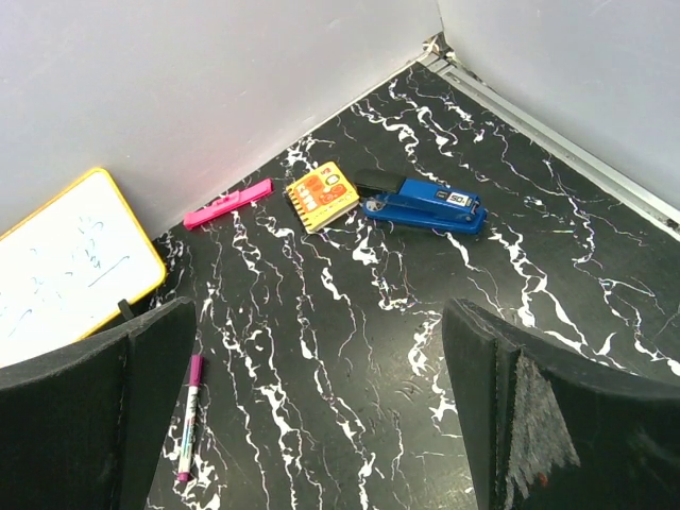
(1) Would you say the spot at [335, 303] lies more than 20 centimeters from where the camera is? Yes or no?
Solution: yes
(2) The spot at [65, 464] and the spot at [326, 39]: which one is nearer to the camera?
Solution: Looks like the spot at [65, 464].
(3) Between the spot at [578, 300] and the spot at [278, 60], which is further from where the shot was taken?
Solution: The more distant is the spot at [278, 60].
(4) how far between the spot at [278, 60] and the spot at [527, 443]
Measure in cm. Round it.
Solution: I get 65 centimeters.
(5) checking depth order, the spot at [527, 443] or the spot at [493, 307] nearer the camera?
Solution: Pretty sure it's the spot at [527, 443].
